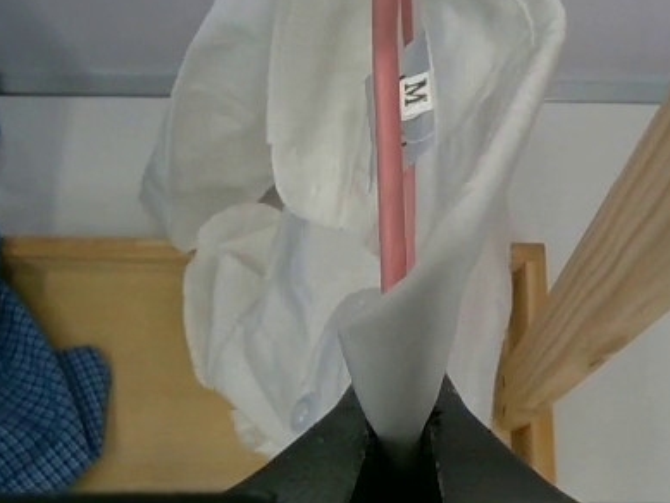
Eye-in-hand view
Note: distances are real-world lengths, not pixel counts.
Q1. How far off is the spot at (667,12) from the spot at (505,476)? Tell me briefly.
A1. It's about 59.5 cm.

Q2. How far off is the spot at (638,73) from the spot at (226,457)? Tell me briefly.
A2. It's about 51.9 cm.

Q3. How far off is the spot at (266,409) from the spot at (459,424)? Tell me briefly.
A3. It's about 38.5 cm.

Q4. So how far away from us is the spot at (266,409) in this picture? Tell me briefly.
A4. The camera is 47.3 cm from the spot at (266,409).

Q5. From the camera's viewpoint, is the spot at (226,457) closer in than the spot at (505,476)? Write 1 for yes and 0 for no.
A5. 0

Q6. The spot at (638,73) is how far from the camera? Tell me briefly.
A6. The depth is 63.5 cm.

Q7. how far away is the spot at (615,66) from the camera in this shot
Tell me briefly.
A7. 62.8 cm, roughly.

